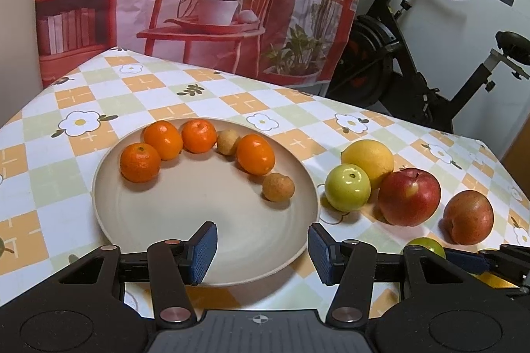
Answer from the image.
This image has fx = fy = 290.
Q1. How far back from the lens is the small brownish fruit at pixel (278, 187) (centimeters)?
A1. I'd estimate 25.9 cm.

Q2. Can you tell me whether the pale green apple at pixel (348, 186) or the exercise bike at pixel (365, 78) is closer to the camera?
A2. The pale green apple is the nearer one.

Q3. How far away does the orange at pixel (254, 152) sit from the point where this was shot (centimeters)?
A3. 27.9 cm.

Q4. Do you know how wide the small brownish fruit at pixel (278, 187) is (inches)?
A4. The small brownish fruit at pixel (278, 187): about 1.1 in.

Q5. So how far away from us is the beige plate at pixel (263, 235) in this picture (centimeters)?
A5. About 24.0 cm.

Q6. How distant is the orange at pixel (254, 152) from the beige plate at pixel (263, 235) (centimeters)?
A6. I'd say 8.1 cm.

